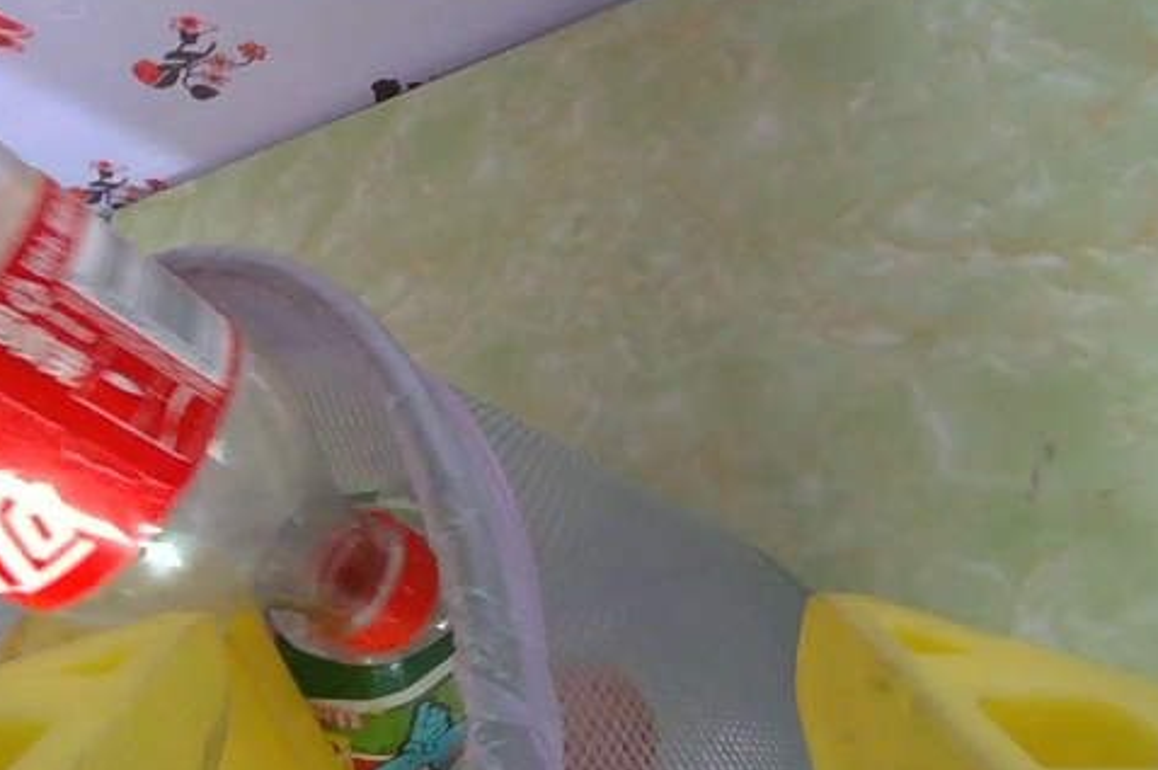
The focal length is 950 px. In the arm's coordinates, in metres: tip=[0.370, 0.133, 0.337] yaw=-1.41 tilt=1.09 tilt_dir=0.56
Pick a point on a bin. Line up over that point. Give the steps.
Bin: pixel (483, 519)
Going straight down, the gripper lands at: (1089, 755)
Offset right in the image ≈ -0.041 m
Offset up in the image ≈ 0.030 m
Image right, in the arm's axes = (cos(yaw), sin(yaw)) = (cos(-1.41), sin(-1.41)) = (0.160, -0.987)
Image up, in the arm's axes = (-sin(yaw), cos(yaw)) = (0.987, 0.160)
Move = offset right × image right + offset up × image up = -0.041 × (0.160, -0.987) + 0.030 × (0.987, 0.160) = (0.023, 0.045) m
Goal = tip + move = (0.370, 0.133) + (0.023, 0.045) = (0.393, 0.178) m
Length of the move = √(0.023² + 0.045²) = 0.051 m
Already lined up (within 0.02 m)? 0.051 ≥ 0.02, so no
